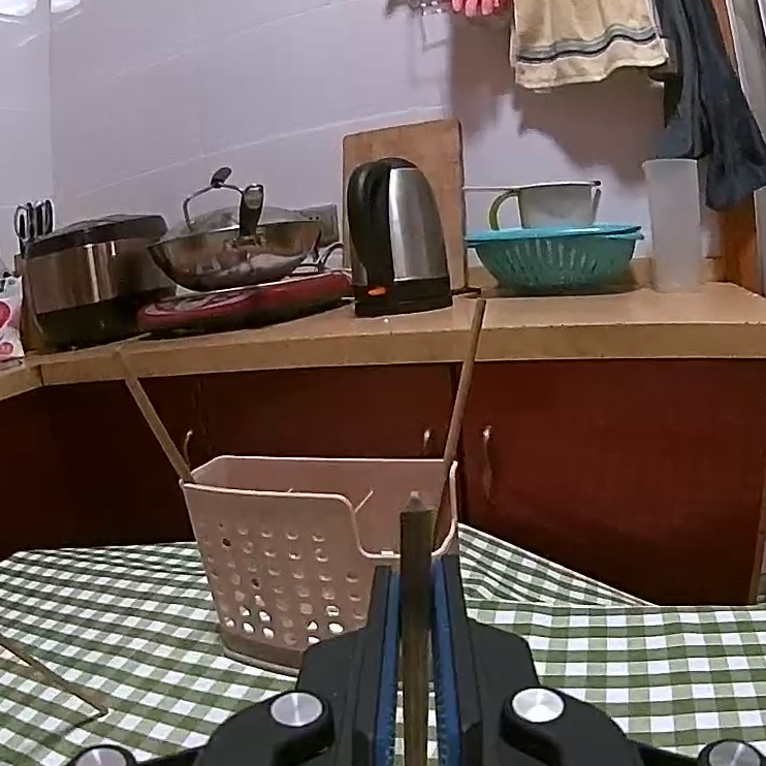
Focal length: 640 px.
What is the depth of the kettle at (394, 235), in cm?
93.3
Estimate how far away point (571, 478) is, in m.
0.724
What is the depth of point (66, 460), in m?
1.003
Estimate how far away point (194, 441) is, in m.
0.887
